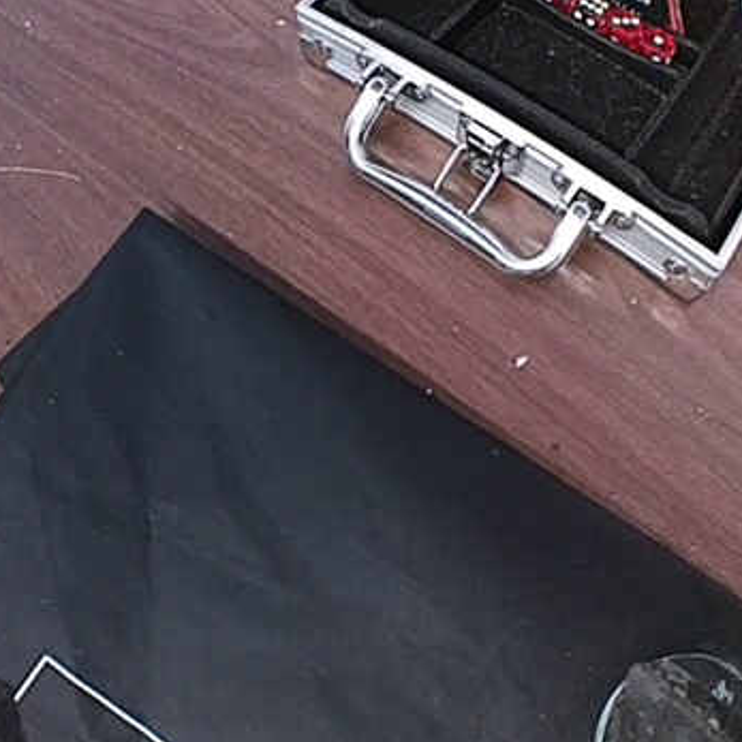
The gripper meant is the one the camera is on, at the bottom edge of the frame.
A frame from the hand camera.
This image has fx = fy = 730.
remaining TCP advance to the polished handle at (422, 197) (cm)	21.2
planar TCP move to the polished handle at (422, 197) (cm; count right and up as positive)	[+4.3, +2.5]
forward gap from the fingertips along the gripper's axis to the silver case at (503, 155) (cm)	21.0
side shift to align with the silver case at (503, 155) (cm; count right as positive)	+7.4
EE-frame vertical error the silver case at (503, 155) (cm; use signs: + is up)	+4.3
